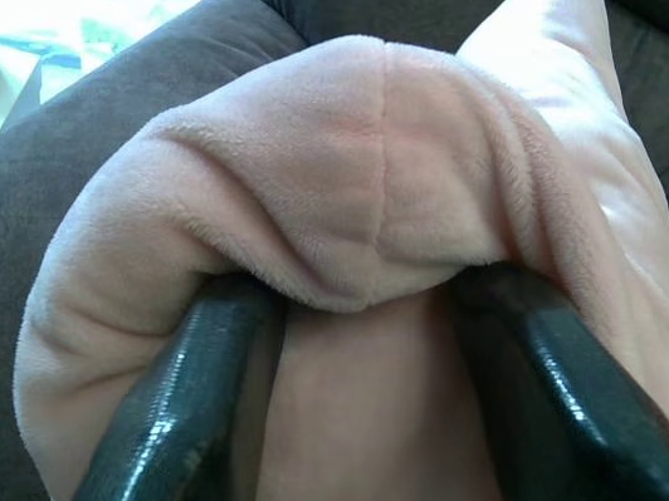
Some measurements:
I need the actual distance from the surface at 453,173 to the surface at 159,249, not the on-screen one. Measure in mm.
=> 48
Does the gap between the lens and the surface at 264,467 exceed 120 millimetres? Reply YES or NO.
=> NO
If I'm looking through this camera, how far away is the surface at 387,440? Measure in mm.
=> 93
